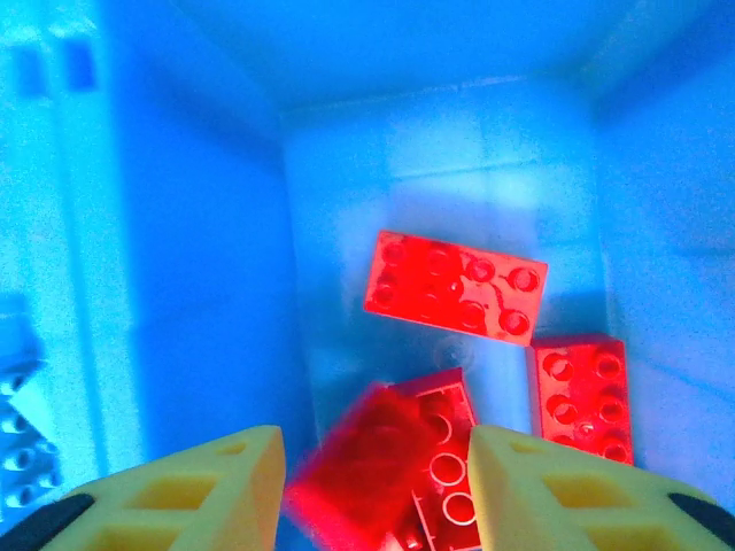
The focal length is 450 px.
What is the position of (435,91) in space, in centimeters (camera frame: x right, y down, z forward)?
(2.7, -7.6, 18.1)

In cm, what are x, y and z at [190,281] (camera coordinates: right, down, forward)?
(-4.3, 0.0, 10.8)

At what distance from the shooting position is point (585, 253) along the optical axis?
17.9 centimetres

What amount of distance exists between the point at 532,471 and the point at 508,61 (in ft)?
0.478

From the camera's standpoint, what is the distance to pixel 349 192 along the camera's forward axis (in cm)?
18.9

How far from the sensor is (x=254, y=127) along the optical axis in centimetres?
15.8

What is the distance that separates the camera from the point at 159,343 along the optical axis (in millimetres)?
94

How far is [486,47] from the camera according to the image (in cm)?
15.0

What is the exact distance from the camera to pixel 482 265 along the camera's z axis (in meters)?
0.164

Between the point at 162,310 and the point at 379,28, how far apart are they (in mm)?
101

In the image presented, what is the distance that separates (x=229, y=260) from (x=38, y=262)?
48 mm

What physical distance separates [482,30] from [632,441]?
0.154 m

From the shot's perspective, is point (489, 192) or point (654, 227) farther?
point (489, 192)

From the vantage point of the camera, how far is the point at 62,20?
0.281 feet

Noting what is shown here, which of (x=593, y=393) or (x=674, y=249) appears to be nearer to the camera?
(x=674, y=249)

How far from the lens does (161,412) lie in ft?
0.304

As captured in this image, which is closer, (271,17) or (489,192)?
(271,17)

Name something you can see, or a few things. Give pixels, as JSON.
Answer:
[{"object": "blurred red lego", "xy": [358, 462]}]
